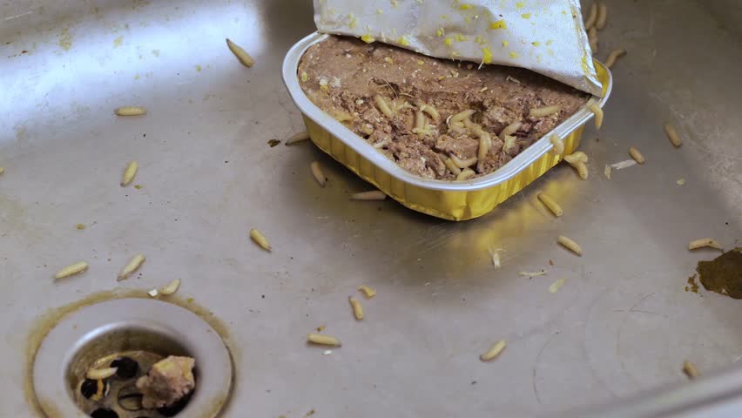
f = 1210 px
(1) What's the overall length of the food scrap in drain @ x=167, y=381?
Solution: 23 millimetres
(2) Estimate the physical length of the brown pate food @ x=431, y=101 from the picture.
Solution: 102 millimetres
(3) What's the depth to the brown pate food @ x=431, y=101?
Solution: 468 millimetres
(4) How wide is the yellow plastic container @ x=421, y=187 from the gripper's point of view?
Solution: 90 millimetres
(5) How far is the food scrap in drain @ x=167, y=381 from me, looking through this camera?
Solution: 408 millimetres
